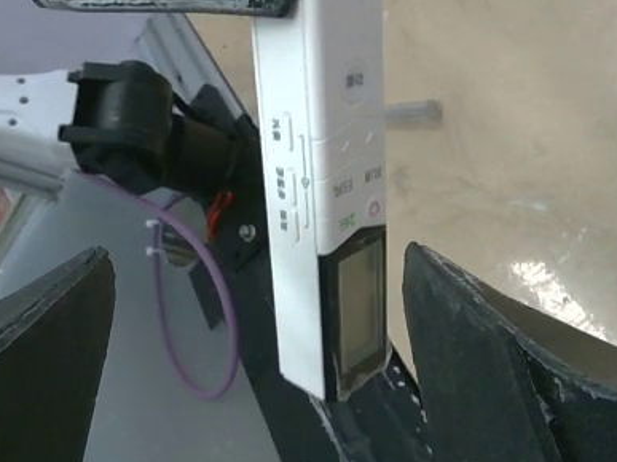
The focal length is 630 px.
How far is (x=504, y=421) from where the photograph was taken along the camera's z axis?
89 mm

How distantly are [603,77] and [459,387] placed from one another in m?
0.29

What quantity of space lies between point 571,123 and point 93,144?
307 mm

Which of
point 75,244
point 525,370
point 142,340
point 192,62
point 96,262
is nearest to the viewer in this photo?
point 525,370

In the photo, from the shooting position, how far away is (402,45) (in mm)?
448

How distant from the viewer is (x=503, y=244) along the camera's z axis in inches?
14.21

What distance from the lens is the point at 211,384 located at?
49.9 centimetres

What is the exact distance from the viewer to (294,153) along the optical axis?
0.16 meters

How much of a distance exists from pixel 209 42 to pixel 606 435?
2.061 ft

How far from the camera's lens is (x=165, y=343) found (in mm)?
552

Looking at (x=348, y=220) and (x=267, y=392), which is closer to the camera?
(x=348, y=220)

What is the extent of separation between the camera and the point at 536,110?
1.192 ft

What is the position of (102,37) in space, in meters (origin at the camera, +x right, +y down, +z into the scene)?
(-0.249, -0.234, 0.729)

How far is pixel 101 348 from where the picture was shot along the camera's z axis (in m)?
0.14

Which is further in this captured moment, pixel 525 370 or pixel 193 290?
pixel 193 290

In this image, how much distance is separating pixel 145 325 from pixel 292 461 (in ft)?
0.73

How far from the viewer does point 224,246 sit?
524 mm

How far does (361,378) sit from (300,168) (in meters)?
0.07

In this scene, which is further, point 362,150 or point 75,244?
point 75,244

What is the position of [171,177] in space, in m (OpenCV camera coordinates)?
(-0.110, -0.043, 0.494)

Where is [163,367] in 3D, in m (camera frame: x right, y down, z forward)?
(-0.127, 0.118, 0.547)

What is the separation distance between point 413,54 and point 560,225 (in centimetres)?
16.6

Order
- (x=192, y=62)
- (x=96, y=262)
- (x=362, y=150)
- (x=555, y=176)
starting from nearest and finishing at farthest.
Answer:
(x=96, y=262)
(x=362, y=150)
(x=555, y=176)
(x=192, y=62)
